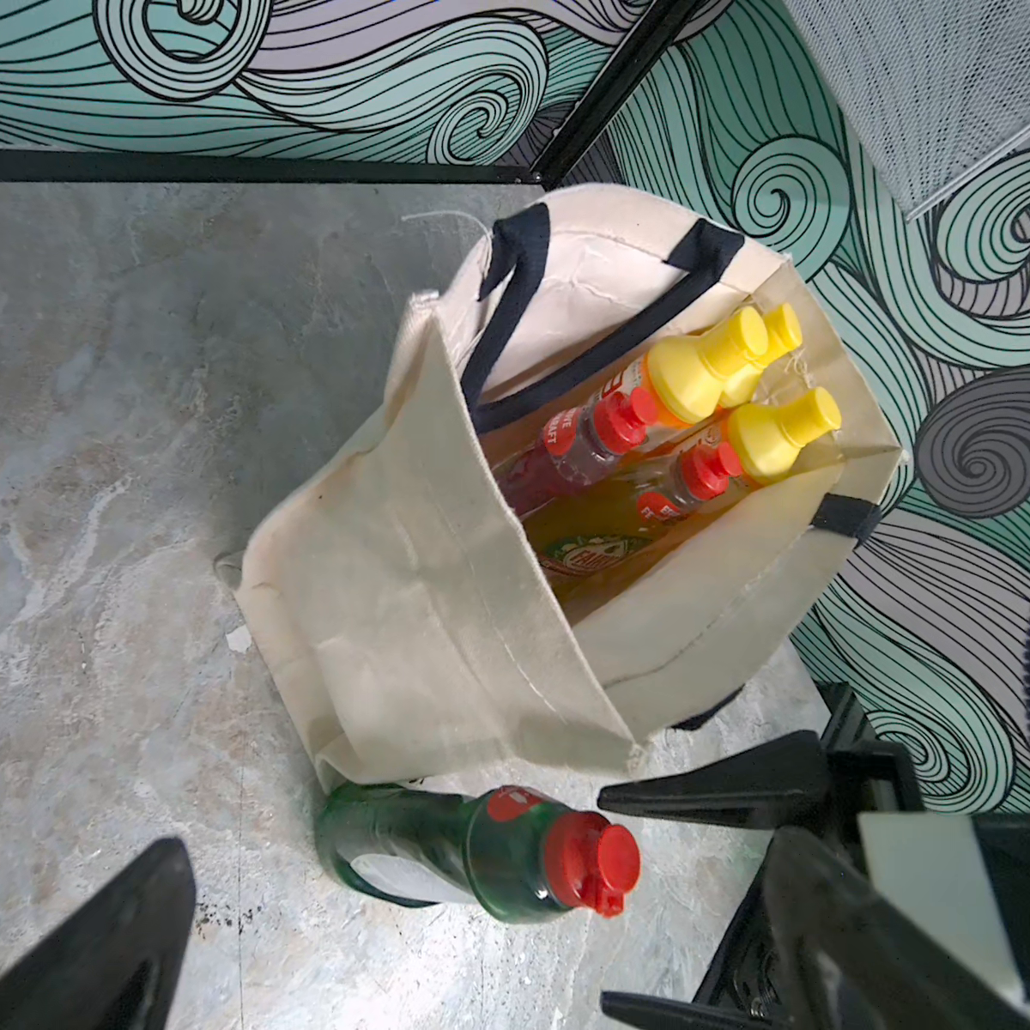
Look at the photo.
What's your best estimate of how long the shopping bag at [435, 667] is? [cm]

37.3cm, roughly.

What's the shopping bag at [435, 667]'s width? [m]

About 0.175m across.

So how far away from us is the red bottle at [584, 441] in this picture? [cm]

The camera is 32.3cm from the red bottle at [584, 441].

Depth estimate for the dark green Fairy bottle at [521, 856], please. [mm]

220mm.

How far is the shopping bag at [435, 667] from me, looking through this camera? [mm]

About 227mm from the camera.

